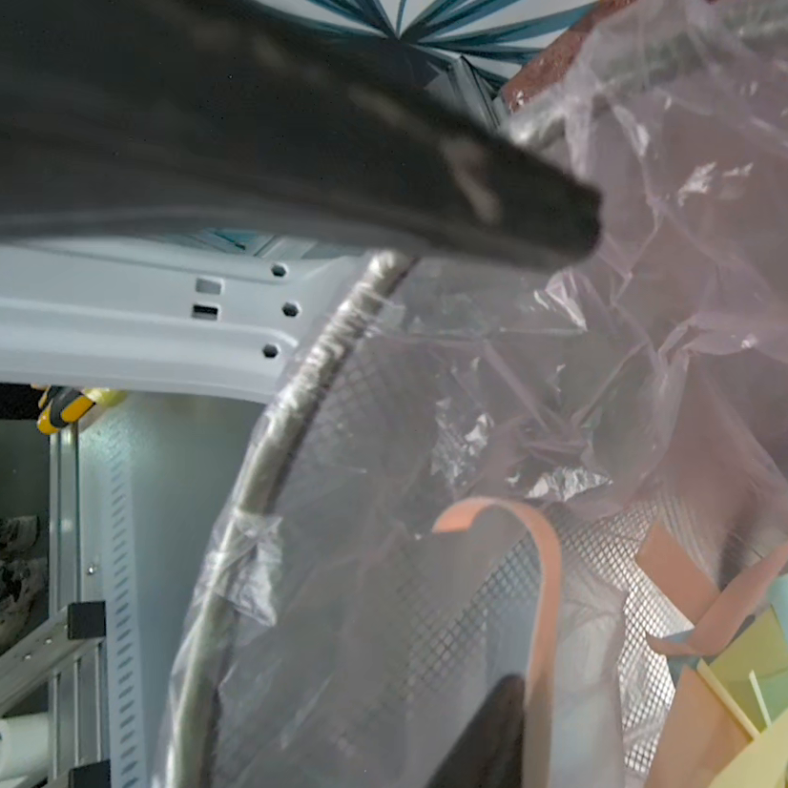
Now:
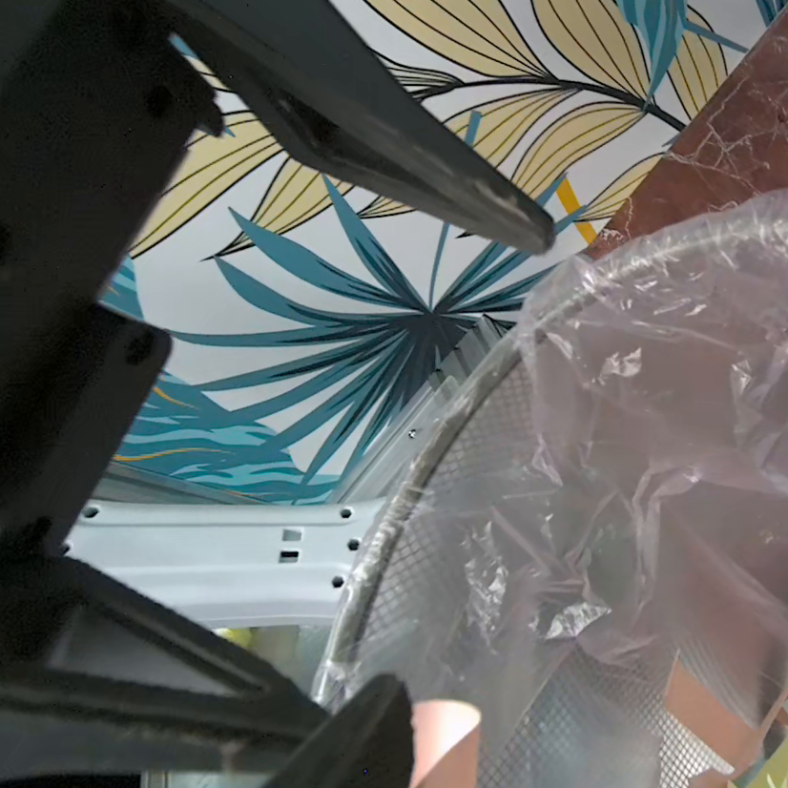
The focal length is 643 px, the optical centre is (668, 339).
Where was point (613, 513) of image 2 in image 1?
[636, 367]
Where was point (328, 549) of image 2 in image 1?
[256, 312]
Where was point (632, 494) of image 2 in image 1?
[661, 345]
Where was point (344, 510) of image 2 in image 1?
[277, 267]
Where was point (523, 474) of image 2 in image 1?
[532, 303]
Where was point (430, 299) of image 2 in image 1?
[398, 19]
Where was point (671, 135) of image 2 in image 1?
out of view
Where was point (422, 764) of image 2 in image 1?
moved
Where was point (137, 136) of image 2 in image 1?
out of view
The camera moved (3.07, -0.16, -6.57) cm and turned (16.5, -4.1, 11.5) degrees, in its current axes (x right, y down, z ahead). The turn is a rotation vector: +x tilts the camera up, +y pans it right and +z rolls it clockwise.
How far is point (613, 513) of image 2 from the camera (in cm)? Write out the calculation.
Same point in image 1: (636, 367)
Lens distortion: small, but non-square pixels can throw off triangulation
Depth by eye ≈ 23.9 cm
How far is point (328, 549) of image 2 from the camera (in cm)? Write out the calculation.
Same point in image 1: (256, 312)
Lens distortion: small, but non-square pixels can throw off triangulation
Depth by eye ≈ 33.3 cm
